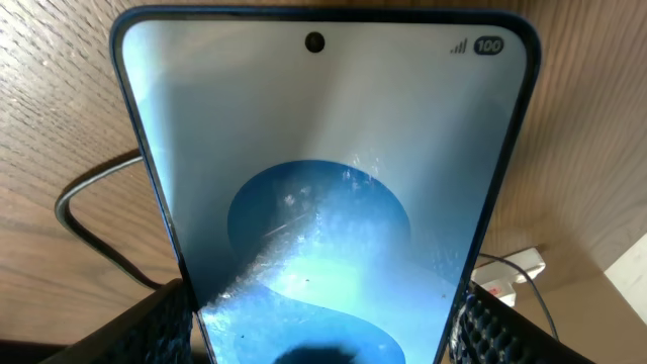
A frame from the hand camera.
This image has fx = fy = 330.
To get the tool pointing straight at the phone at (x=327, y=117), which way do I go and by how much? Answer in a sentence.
Relative to where the gripper currently aims, the phone at (x=327, y=117) lies 0.1 cm to the right and 5.6 cm up.
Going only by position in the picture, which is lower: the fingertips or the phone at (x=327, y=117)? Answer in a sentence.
In the picture, the fingertips appear lower than the phone at (x=327, y=117).
